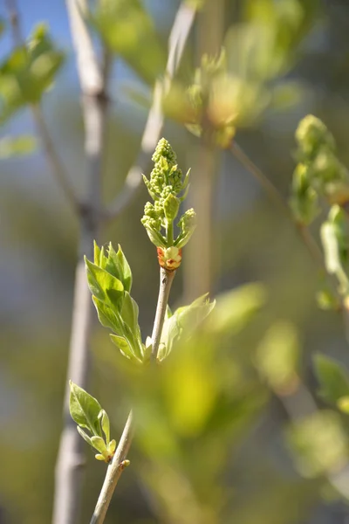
Measured from the camera, is the brown twig located at <278, 203> farther than the pair of leaves located at <115, 299>? Yes
Please compute the straight-line distance between the pair of leaves located at <115, 299> and the green flower bud located at <166, 199>. About 4.2 centimeters.
When you look at this photo, can you tell me which of the two, the green flower bud located at <166, 199> or point <167, 436>, is positioned farther away from the camera that took it? It would be the green flower bud located at <166, 199>.
Which has the larger depth value, point <156, 378> or the thin branch located at <128, 426>? The thin branch located at <128, 426> is farther.
